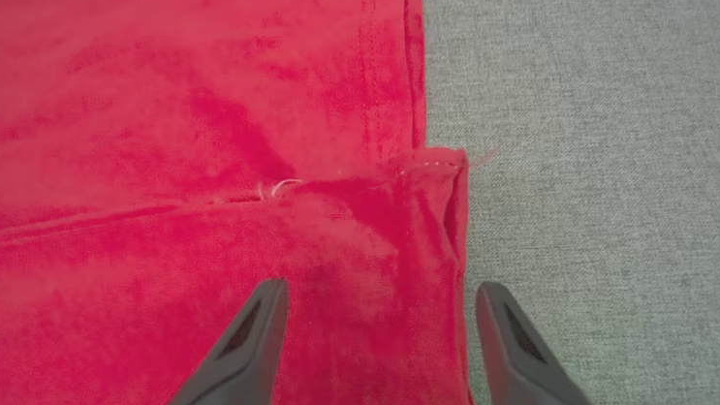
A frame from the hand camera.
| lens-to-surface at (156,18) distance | 20.7 cm. |
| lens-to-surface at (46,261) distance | 15.8 cm. |
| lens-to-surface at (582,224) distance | 15.3 cm. |
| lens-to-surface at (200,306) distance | 14.8 cm. |
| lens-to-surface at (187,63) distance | 19.4 cm. |
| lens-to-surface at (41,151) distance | 18.1 cm. |
